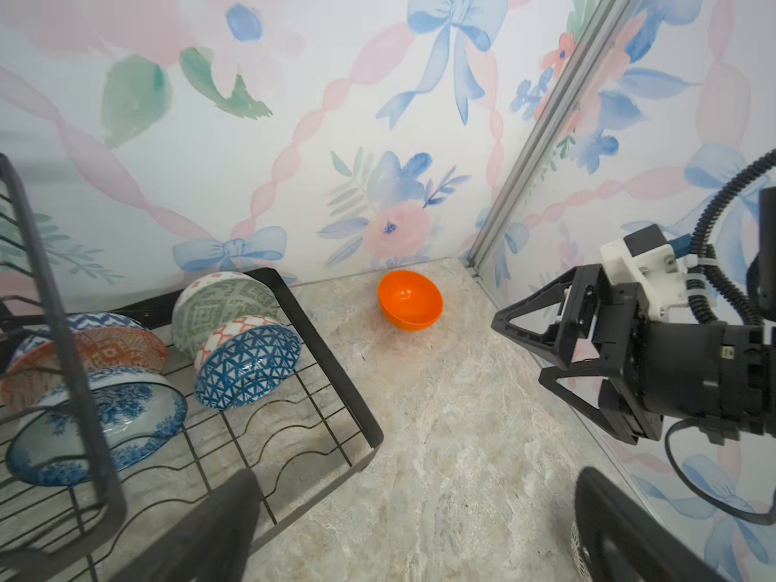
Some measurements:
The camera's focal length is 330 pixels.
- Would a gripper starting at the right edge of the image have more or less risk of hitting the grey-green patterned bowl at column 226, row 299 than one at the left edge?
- Less.
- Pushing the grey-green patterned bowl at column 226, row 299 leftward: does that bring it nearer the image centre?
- No.
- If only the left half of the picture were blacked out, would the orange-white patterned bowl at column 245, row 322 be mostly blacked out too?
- Yes.
